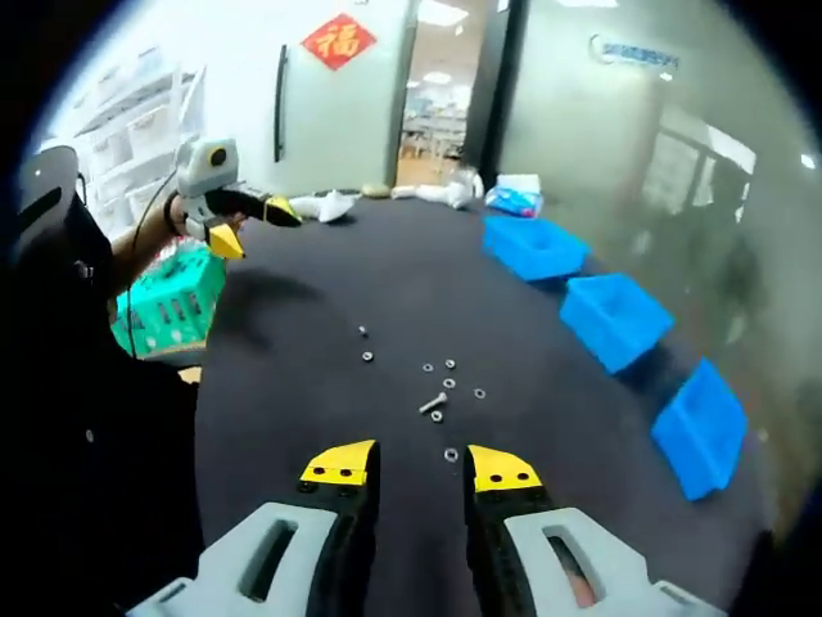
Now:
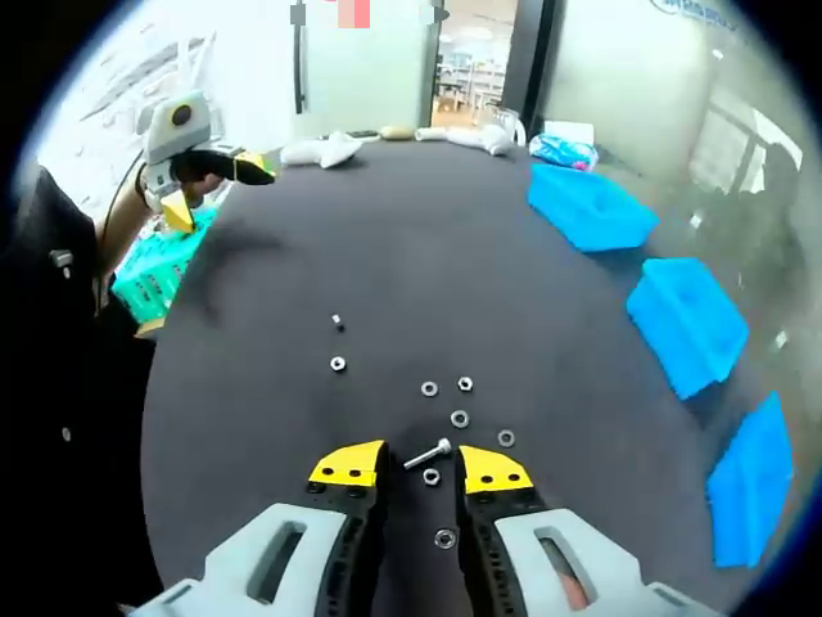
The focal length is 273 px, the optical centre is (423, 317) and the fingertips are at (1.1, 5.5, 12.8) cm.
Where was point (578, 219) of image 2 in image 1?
[522, 256]
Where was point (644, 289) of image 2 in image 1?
[571, 302]
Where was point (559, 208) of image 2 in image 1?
[507, 250]
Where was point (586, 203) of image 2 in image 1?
[527, 244]
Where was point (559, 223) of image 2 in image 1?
[508, 261]
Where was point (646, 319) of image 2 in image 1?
[577, 323]
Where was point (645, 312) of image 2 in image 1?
[575, 319]
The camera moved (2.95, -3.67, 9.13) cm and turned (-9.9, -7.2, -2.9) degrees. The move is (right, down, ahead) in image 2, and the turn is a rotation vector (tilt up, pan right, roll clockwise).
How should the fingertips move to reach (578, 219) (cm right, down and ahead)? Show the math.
Same point in image 1: (522, 256)
Lens distortion: too large to triangulate
Depth ≈ 24.1 cm
Right of the camera ≈ 16.4 cm
Down from the camera ≈ -10.4 cm
Offset = (right, down, depth) - fingertips = (16.4, -10.4, 24.1) - (1.1, 5.5, 12.8) = (15.3, -15.9, 11.3) cm
Between the fingers? no
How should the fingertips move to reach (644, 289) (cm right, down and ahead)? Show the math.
Same point in image 1: (571, 302)
Lens distortion: too large to triangulate
Depth ≈ 17.9 cm
Right of the camera ≈ 19.2 cm
Down from the camera ≈ -2.4 cm
Offset = (right, down, depth) - fingertips = (19.2, -2.4, 17.9) - (1.1, 5.5, 12.8) = (18.1, -7.9, 5.1) cm
Between the fingers? no
